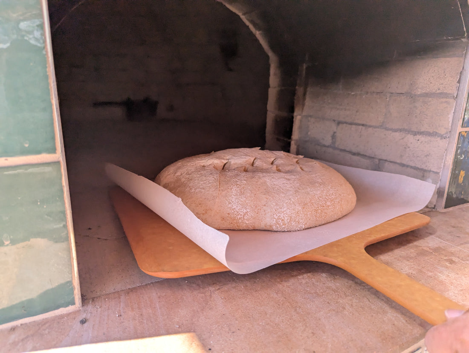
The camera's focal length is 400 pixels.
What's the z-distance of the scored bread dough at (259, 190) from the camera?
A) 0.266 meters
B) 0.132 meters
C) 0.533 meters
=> C
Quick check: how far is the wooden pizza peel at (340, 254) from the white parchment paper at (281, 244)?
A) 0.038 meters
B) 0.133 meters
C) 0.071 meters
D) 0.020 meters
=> C
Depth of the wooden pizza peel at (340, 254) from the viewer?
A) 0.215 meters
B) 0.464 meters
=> B
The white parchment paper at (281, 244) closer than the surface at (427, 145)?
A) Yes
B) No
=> A
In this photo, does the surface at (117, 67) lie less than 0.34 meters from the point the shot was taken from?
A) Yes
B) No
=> B
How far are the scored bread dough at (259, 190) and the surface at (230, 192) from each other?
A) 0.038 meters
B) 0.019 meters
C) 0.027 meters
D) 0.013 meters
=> A
